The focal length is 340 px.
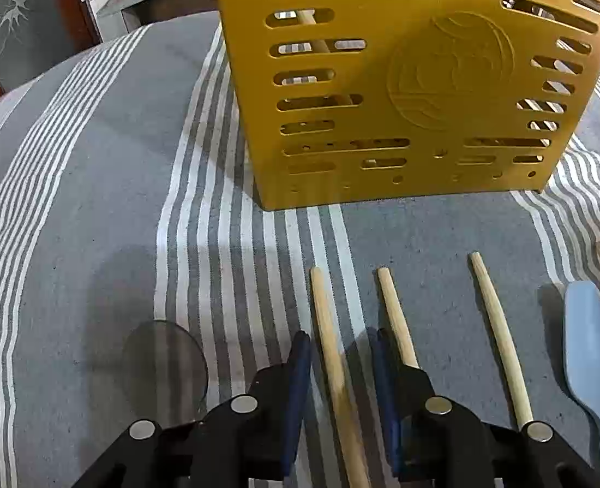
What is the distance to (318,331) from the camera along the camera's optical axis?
0.392 feet

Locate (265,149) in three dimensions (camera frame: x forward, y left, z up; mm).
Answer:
(126, 14, 36)

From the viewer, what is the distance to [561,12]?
71 mm

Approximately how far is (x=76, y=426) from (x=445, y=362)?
5.98 inches

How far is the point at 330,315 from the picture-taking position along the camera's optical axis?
12.1cm

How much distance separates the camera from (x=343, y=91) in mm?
106

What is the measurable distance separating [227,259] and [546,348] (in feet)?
0.45

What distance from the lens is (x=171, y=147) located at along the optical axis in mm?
183

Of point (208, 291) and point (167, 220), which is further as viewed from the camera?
point (167, 220)

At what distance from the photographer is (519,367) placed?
0.324ft

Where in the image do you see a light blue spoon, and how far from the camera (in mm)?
(589,350), 94 mm

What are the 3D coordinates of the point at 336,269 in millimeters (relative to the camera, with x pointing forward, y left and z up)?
(132, -14, -10)

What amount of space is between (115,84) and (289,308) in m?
0.26

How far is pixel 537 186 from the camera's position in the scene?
0.477ft

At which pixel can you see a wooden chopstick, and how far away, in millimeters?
[341,404], 102 millimeters

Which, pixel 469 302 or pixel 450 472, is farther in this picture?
pixel 469 302

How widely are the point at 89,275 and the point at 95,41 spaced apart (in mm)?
1420

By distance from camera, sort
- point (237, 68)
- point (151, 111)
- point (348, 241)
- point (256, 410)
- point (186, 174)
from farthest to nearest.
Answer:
point (151, 111) → point (186, 174) → point (348, 241) → point (237, 68) → point (256, 410)

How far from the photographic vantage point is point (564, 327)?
99 millimetres

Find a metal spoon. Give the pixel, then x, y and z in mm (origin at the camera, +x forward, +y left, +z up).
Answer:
(167, 372), at (113, 51, -46)
